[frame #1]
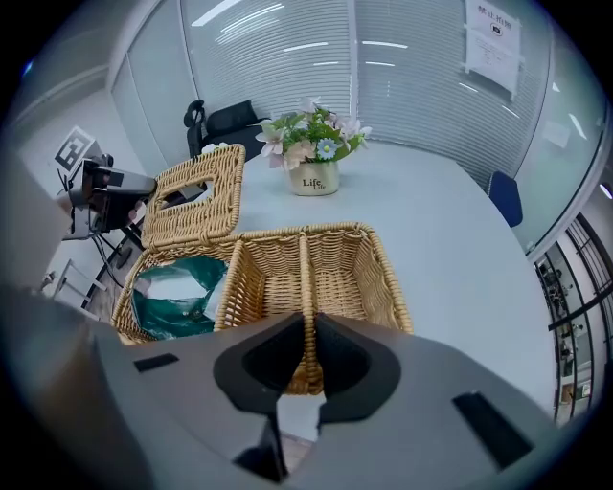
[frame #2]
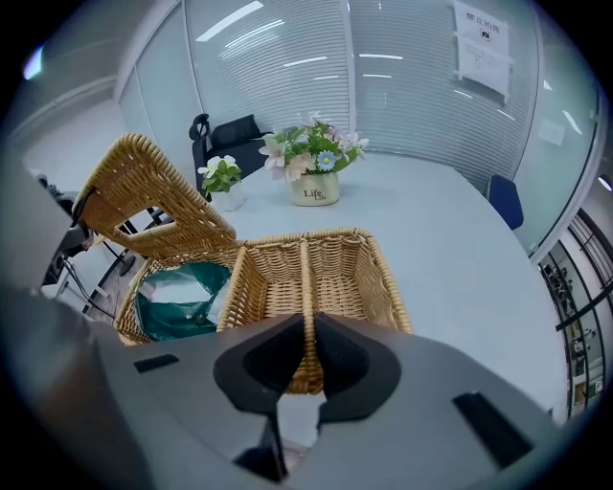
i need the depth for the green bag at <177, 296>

0.12 meters

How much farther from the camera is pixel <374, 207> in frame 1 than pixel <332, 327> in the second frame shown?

0.20 meters

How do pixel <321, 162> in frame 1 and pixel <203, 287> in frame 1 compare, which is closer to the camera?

pixel <203, 287> in frame 1

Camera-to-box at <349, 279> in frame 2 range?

0.19 meters

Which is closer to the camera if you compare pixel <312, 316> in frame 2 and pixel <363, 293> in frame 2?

pixel <312, 316> in frame 2

